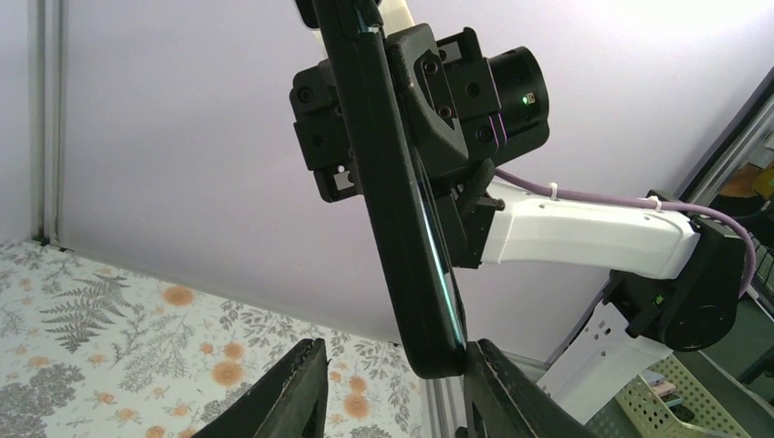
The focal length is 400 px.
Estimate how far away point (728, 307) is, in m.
0.34
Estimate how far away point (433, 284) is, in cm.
9.3
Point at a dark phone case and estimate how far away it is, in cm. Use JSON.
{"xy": [431, 328], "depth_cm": 9.3}
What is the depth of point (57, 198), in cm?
65.5
